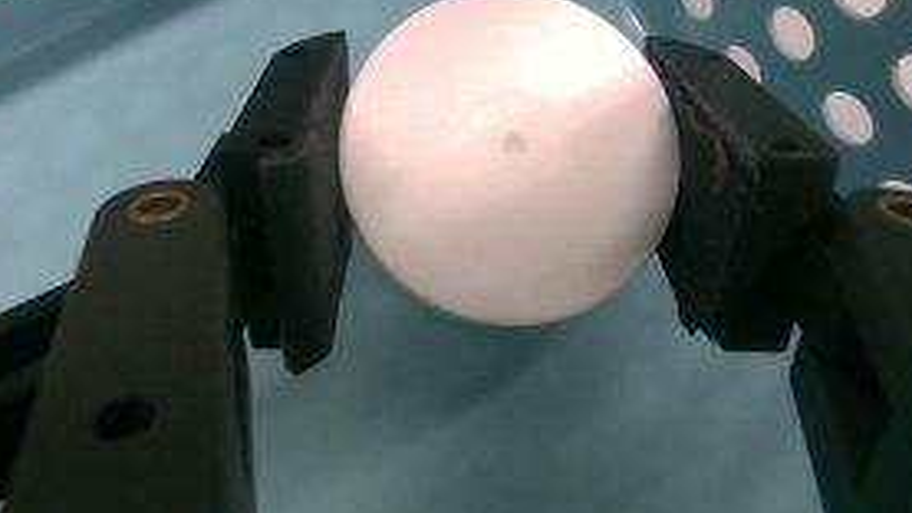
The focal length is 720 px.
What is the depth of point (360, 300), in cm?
13.3
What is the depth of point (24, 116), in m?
0.139
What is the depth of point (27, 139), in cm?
13.8
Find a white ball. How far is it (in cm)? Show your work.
Position in the image: (505, 152)
Edge pixels: (344, 156), (676, 156)
Apparent size = 676 - 344 = 332 px
True size ≈ 4.1 cm
Distance from the camera = focal length * true size / apparent size = 720 * 4.1 / 332 = 8.9 cm
